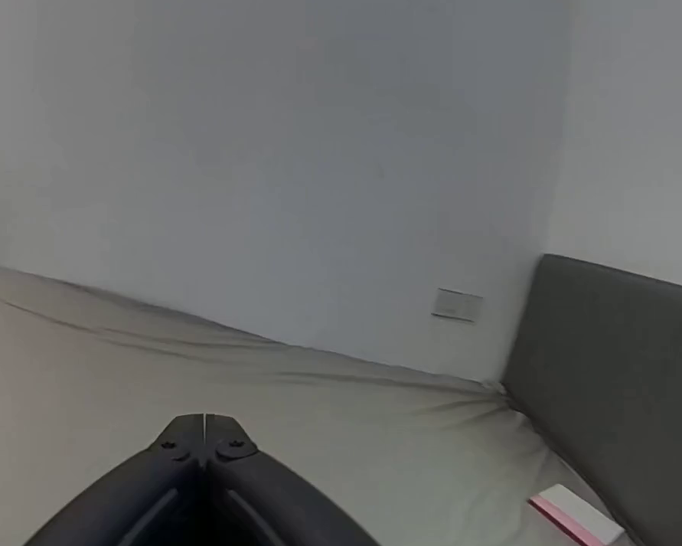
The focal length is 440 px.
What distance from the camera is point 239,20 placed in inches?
51.39

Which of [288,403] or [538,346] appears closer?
[288,403]

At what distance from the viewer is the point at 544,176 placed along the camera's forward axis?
1.500 metres

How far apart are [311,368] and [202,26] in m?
1.207

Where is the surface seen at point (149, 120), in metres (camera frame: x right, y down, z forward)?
(-0.641, -0.529, 1.325)

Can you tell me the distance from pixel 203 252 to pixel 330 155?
1.771 ft

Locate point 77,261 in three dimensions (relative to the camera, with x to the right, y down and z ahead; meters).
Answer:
(-0.948, -0.031, 1.372)

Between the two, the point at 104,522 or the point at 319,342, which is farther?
the point at 319,342

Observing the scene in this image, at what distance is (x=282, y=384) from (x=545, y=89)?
4.512ft

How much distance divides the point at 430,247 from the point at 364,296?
0.918 ft

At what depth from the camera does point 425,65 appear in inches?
55.08

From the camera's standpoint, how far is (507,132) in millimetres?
1464

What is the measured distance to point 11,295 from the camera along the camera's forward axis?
1.103m

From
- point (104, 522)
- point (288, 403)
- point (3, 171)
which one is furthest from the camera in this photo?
point (3, 171)

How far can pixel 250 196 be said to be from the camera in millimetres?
1405

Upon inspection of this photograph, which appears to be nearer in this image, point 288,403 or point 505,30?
point 288,403

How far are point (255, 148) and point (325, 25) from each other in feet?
1.643

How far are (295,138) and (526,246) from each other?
0.907 m

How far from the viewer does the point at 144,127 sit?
1.326m

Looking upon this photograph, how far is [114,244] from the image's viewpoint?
4.522 feet

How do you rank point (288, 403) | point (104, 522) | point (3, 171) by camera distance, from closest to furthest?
point (104, 522), point (288, 403), point (3, 171)

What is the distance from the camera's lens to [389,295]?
1.507 m

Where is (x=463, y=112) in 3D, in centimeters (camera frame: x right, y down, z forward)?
(45.0, -53.4, 143.7)
